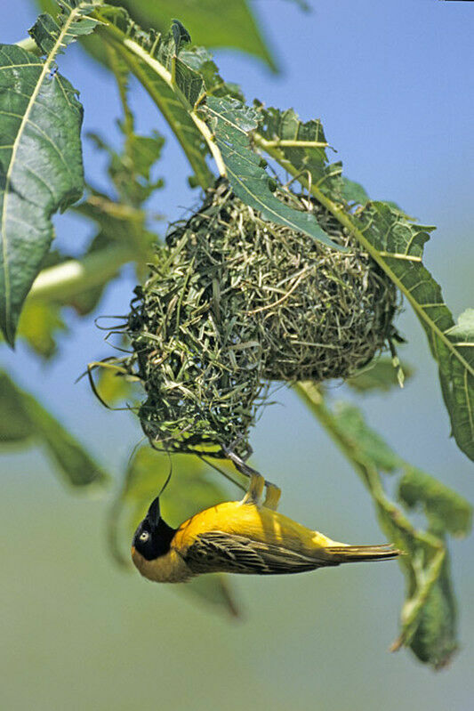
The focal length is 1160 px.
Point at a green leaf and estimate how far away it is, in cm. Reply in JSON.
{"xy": [392, 259], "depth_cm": 52.8}
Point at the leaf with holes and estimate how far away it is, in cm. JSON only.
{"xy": [251, 169], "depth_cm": 45.1}
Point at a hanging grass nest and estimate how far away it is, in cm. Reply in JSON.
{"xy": [247, 319], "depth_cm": 51.8}
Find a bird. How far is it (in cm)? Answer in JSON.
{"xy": [238, 542], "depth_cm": 50.0}
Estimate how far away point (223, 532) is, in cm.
50.3
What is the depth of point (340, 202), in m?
0.535
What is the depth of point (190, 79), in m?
0.476
